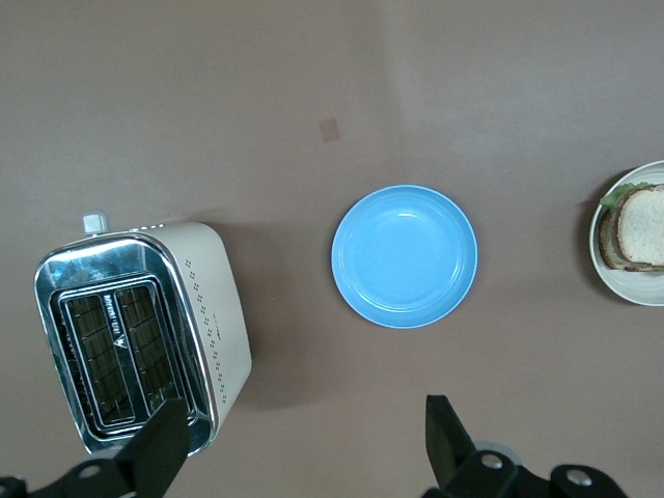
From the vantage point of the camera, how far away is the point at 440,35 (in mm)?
529

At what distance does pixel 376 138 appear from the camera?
549 millimetres

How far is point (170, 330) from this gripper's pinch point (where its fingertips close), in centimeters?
28.6

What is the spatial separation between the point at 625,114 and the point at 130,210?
696mm

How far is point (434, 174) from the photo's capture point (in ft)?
1.818

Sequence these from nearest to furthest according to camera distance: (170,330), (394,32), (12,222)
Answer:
(170,330), (394,32), (12,222)

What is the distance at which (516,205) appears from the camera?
558 millimetres

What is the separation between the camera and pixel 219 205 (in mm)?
566

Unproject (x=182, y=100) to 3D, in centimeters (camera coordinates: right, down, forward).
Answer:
(-21.0, -21.0, 54.7)

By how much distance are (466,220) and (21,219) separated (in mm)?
630

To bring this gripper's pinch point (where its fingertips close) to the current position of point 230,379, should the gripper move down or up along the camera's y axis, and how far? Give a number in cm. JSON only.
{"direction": "down", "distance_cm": 8.8}

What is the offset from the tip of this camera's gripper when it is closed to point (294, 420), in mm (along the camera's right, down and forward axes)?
(-52, 193, 446)

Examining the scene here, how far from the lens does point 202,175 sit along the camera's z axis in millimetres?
561

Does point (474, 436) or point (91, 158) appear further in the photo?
point (474, 436)

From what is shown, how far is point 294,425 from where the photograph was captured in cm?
61.1

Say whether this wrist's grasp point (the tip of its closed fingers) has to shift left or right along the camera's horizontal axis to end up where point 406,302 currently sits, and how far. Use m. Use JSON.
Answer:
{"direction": "right", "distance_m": 0.111}

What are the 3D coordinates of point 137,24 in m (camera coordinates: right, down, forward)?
(-0.266, -0.308, 0.535)

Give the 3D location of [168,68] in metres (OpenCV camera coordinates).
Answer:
(-0.227, -0.251, 0.542)

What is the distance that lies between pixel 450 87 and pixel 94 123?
49.2 cm

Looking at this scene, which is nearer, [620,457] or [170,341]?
[170,341]

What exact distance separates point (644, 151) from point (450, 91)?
27.9 centimetres

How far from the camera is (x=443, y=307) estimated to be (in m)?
0.562

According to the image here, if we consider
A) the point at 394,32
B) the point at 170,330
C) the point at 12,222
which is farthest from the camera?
the point at 12,222

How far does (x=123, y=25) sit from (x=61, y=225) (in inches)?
11.46

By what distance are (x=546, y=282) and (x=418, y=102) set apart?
1.025ft

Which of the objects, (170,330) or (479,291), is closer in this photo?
(170,330)

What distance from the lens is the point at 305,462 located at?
24.39 inches
